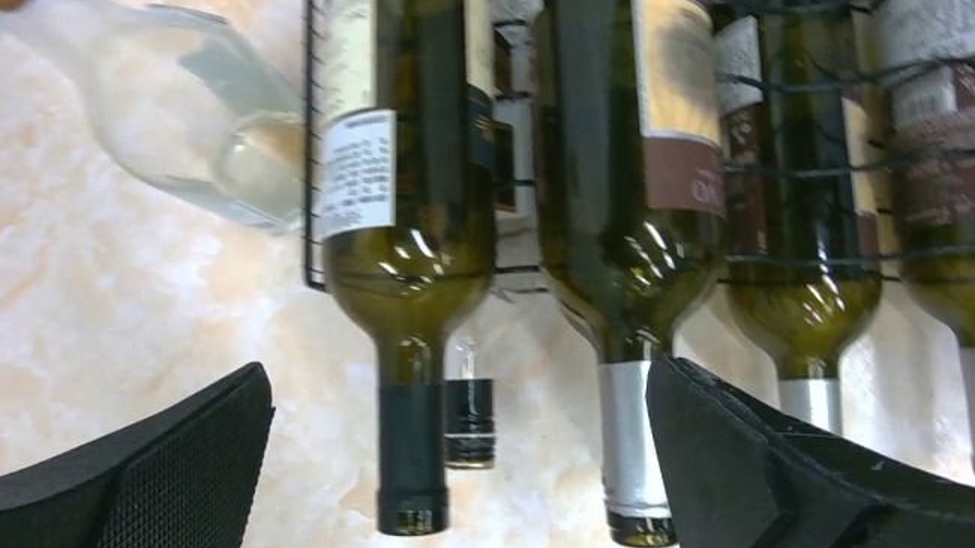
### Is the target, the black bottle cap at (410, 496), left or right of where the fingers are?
left

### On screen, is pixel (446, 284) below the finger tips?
no

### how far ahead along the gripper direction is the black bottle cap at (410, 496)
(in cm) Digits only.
1.9

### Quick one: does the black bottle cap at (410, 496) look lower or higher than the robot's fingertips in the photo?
lower

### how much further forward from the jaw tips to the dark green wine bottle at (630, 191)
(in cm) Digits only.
9.9

